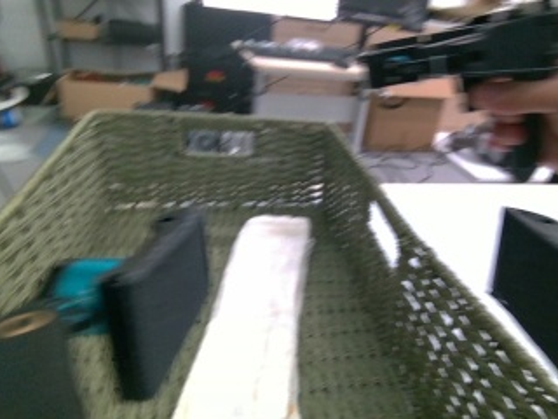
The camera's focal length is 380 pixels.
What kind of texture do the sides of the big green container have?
A woven, wicker-like texture

Quick one: depth of the cloth seen at (264, 306)?
32.0 cm.

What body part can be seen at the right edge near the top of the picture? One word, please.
Hand

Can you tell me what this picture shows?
A green woven basket with a pale, folded cloth-like item inside sits in a cluttered room, with dark gripper fingers in the foreground and a hand holding a black device at the upper right.

the depth at the spot at (267, 329)?
29.9 cm.

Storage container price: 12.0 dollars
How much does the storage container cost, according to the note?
The storage container costs 12.0 dollars.

